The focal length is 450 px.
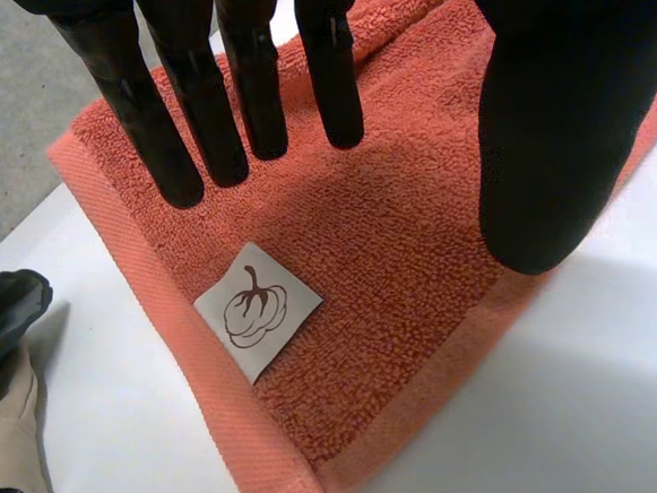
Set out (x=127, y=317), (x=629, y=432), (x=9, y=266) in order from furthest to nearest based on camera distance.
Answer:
(x=9, y=266) → (x=127, y=317) → (x=629, y=432)

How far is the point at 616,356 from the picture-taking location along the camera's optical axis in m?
0.11

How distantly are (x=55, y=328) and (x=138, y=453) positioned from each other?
12.7cm

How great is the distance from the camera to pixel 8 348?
0.656 feet

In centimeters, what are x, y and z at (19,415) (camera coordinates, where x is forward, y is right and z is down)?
(18.2, -12.8, 7.0)

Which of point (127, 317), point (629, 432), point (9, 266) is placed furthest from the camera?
point (9, 266)

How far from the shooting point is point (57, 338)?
0.23 metres

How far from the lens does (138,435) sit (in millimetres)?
157

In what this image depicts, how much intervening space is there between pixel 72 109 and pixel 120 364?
0.47m

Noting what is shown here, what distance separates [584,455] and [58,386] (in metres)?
0.21

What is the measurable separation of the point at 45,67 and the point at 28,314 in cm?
42.4

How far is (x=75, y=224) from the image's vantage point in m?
0.36

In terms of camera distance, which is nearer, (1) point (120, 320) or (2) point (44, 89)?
(1) point (120, 320)

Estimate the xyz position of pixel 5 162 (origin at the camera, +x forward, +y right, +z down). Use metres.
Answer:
(0.503, -0.373, -0.097)

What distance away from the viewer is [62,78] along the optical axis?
0.53 meters

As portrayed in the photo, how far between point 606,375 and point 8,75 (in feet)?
2.03

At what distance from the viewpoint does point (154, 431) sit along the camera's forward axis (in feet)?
0.51

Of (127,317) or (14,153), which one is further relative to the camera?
(14,153)

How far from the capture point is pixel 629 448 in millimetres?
101

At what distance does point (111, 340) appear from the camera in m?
0.21

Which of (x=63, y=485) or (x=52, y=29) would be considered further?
(x=52, y=29)

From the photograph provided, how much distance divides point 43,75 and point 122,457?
20.70 inches

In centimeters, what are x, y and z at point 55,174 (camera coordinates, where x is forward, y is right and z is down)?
(53.9, -33.6, -8.9)
